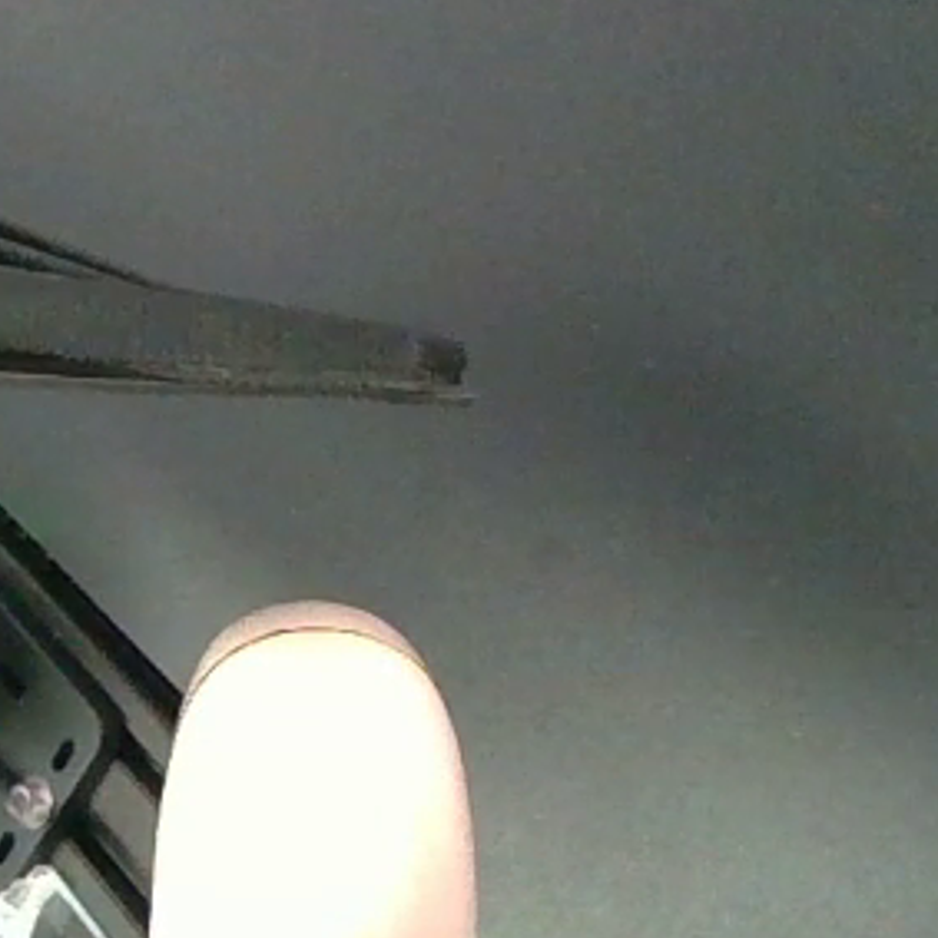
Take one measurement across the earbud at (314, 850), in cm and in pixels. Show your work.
Physical span ≈ 2.4 cm
Opposite edges: (157, 850), (472, 850)
Span in pixels = 472 - 157 = 315 px
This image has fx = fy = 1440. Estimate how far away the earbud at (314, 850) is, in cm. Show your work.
Distance from the camera = focal length × physical span / span in pixels = 1440 × 2.4 / 315 = 11.0 cm
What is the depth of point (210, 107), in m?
0.51
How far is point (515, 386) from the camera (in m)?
0.40
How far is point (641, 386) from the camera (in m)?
0.38
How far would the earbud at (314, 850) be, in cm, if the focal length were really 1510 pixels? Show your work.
Distance from the camera = focal length × physical span / span in pixels = 1510 × 2.4 / 315 = 11.5 cm
